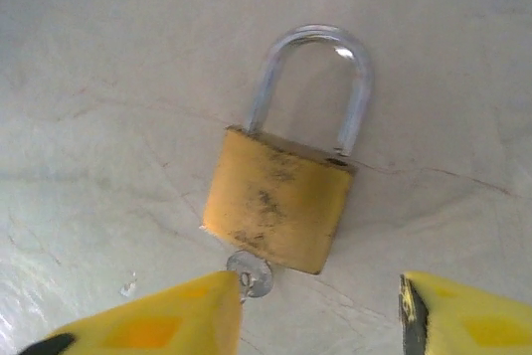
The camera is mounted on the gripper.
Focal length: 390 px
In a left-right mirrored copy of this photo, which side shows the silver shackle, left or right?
Left

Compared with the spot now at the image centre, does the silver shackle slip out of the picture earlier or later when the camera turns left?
Earlier

